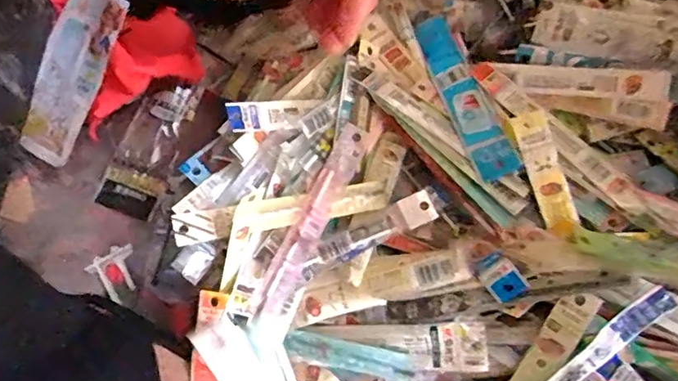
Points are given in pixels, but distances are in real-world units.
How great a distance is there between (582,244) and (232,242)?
0.897ft

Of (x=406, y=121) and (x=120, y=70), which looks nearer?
(x=406, y=121)

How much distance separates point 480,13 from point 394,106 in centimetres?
13.3

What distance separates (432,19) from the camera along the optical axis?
54.1cm

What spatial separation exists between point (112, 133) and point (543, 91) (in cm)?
42.1

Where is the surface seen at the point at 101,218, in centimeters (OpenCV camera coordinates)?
(-23.8, 2.8, 55.7)

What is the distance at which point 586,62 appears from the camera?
498 mm

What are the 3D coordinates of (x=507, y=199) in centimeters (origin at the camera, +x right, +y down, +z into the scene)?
(13.4, 0.7, 46.1)

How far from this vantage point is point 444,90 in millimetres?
500

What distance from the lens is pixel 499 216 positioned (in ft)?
1.502

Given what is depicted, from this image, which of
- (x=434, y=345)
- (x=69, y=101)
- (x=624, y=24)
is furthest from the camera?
(x=69, y=101)

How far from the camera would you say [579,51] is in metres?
0.499

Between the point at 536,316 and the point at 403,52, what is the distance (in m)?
0.253

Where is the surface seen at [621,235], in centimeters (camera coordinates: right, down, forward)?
(22.6, 3.5, 46.6)

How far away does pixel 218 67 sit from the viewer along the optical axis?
1.912 feet

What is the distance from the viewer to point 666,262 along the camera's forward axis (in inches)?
18.12

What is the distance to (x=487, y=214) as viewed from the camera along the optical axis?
17.99 inches

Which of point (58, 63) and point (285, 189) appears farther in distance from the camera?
point (58, 63)

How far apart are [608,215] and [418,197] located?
0.152 metres

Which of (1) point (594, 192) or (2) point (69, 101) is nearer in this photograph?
(1) point (594, 192)

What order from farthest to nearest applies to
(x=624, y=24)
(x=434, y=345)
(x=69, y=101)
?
1. (x=69, y=101)
2. (x=624, y=24)
3. (x=434, y=345)

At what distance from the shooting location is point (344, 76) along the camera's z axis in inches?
19.48

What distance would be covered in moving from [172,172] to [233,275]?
0.169 meters
